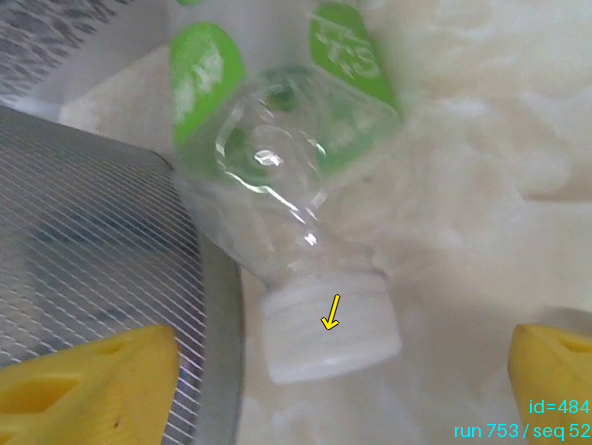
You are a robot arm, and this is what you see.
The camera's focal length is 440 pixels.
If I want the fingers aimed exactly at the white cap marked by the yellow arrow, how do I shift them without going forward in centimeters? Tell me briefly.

It needs 0.3 cm to the left and 0.2 cm up.

